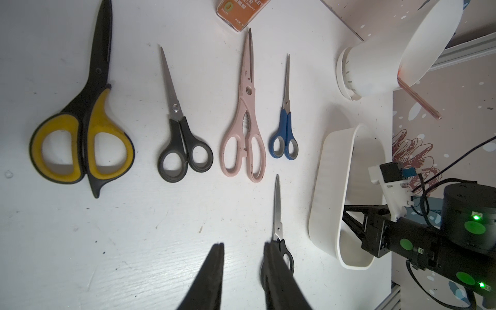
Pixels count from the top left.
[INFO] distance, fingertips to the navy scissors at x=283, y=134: 22 cm
